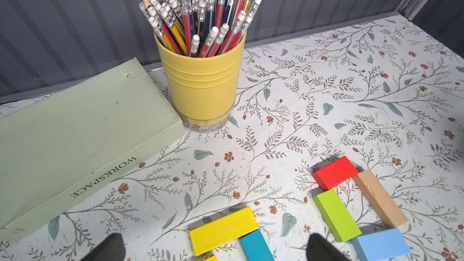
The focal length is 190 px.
Sorting the lime green block at (x=339, y=220) and the pale green book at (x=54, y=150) by pixel x in ascending order, which comes first, the pale green book or the lime green block at (x=339, y=220)? Format: JSON
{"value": "the pale green book"}

Splitting the image with a vertical line between the pale green book and the light blue block at (x=383, y=245), is the light blue block at (x=383, y=245) in the left or right part? Format: JSON
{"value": "right"}

If the image's left-right axis were reversed, which side of the top yellow block at (x=236, y=224) would the red block at (x=341, y=170) be on: left or right? Format: JSON
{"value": "left"}

After rotating the image 180 degrees, would the lime green block at (x=339, y=220) be shown lower than the red block at (x=341, y=170)? Format: JSON
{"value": "no"}

Putting the top yellow block at (x=236, y=224) and the red block at (x=341, y=170) in a lunchbox without changing their sideways order in the image, on which side does the red block at (x=341, y=170) end up: left or right? Format: JSON
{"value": "right"}

